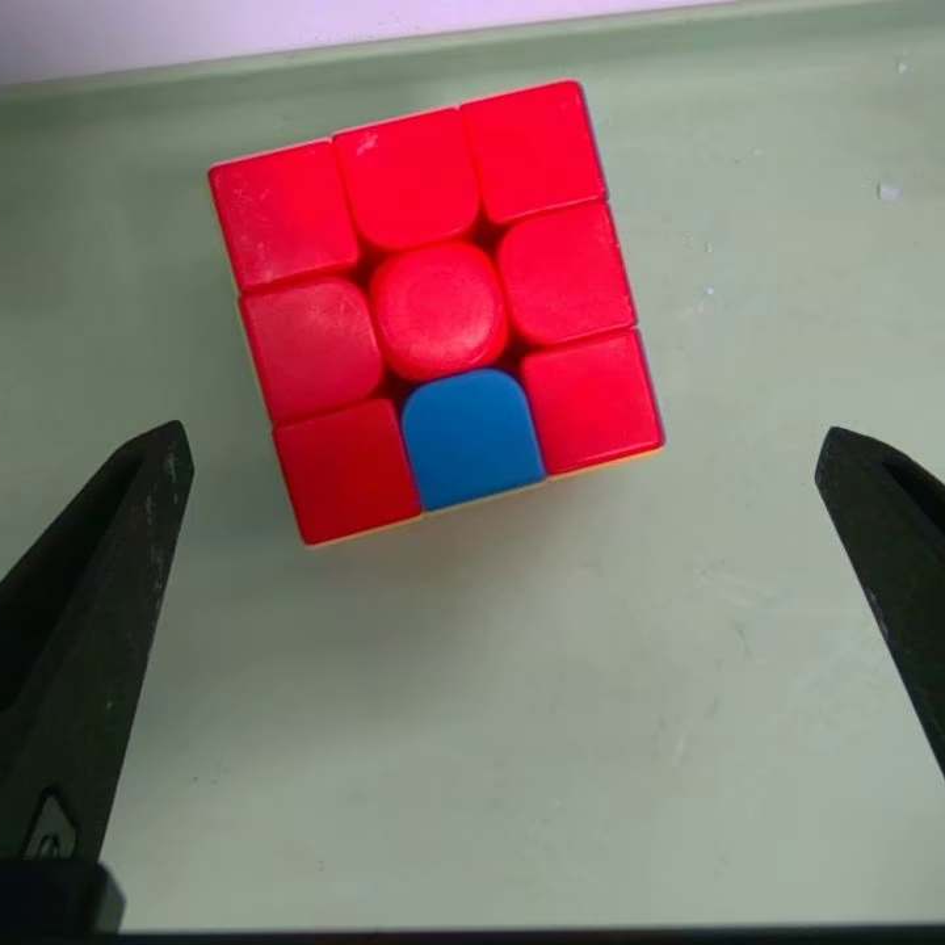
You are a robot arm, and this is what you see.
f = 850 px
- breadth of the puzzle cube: 2.2 in
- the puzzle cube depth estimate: 4.7 in
